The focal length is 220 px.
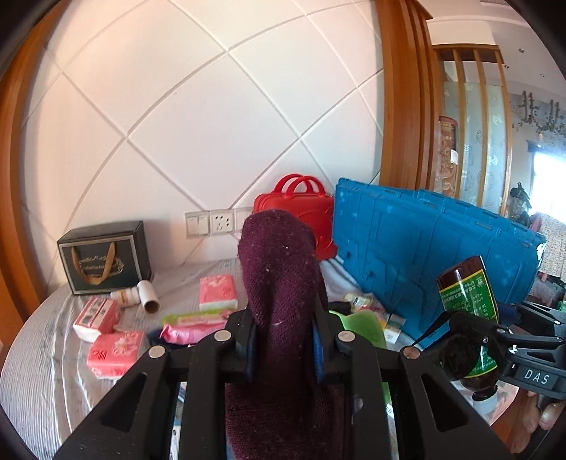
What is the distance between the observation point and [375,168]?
988 millimetres

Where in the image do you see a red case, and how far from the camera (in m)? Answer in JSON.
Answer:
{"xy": [301, 208], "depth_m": 0.648}

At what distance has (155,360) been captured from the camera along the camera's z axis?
2.35 inches

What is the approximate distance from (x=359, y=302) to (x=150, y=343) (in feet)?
1.598

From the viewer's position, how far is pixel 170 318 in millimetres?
434

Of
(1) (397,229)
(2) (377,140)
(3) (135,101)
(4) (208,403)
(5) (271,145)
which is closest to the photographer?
(4) (208,403)

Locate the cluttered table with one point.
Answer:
(42, 372)

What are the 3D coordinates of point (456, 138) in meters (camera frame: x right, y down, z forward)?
(1.235, -0.720, 1.038)

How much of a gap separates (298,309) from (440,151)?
1.596 metres

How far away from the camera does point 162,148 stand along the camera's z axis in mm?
540

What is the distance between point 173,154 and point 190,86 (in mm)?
228

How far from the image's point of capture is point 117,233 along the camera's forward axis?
44.8cm

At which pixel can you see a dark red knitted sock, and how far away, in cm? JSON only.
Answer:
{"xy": [279, 269], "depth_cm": 9.8}

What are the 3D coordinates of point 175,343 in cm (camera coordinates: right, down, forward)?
(-19.5, 19.1, 33.4)

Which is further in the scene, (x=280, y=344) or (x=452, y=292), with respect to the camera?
(x=452, y=292)

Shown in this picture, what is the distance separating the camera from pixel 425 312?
0.327 meters

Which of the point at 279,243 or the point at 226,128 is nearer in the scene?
the point at 279,243

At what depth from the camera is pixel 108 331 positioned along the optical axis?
1.081 feet

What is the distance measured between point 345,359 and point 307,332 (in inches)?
0.87

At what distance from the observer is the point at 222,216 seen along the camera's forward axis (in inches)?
27.64
